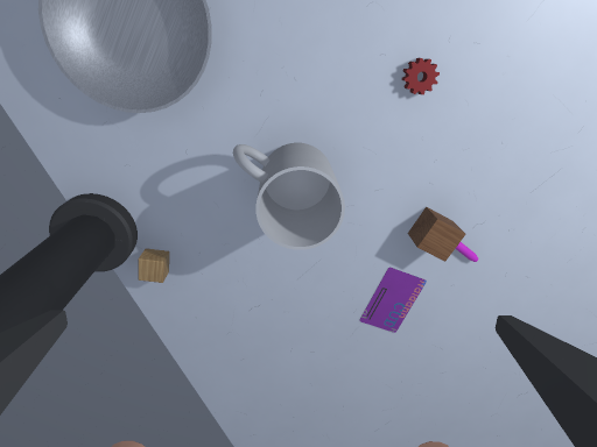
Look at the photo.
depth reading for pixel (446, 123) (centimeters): 43
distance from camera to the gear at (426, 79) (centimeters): 40
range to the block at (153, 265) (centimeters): 46
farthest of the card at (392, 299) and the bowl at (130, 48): card
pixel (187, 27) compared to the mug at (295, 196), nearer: pixel (187, 27)
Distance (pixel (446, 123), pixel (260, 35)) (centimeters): 21
